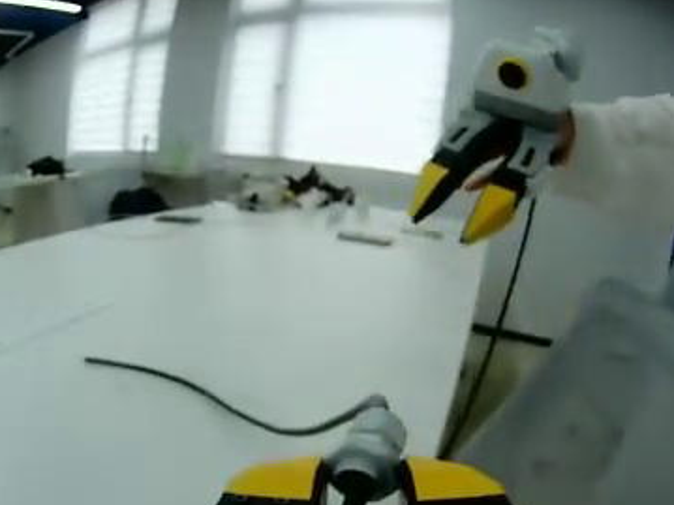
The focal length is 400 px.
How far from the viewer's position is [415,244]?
4.322ft

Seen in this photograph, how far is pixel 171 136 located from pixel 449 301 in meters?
2.896

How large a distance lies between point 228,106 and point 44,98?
9.499 ft

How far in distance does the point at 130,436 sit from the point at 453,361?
17.46 inches

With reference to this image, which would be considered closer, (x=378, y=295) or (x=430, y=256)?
(x=378, y=295)

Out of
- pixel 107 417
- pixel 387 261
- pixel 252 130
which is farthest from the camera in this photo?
pixel 252 130

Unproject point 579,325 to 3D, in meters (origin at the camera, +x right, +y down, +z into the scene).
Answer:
(0.183, 0.053, 0.257)

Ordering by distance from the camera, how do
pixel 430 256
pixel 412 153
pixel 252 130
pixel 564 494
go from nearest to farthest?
pixel 564 494, pixel 430 256, pixel 412 153, pixel 252 130

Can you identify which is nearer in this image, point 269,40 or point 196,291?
point 196,291

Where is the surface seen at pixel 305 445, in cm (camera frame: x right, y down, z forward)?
(-3.4, 19.0, 35.8)

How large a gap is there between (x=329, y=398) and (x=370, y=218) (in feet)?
4.302

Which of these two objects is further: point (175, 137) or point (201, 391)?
point (175, 137)

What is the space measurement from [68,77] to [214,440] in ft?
15.151

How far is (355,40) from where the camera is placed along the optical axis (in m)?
2.350

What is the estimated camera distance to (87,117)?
3295 mm

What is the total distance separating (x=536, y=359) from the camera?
7.099 ft

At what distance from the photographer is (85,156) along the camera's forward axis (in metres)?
3.392

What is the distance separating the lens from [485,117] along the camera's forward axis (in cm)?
29.9

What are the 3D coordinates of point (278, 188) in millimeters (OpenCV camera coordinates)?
(-260, -285, 1741)

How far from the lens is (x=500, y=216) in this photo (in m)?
0.249

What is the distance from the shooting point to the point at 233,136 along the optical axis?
2.792 metres

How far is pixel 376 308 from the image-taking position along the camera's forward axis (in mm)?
732

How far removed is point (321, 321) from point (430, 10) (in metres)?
2.316
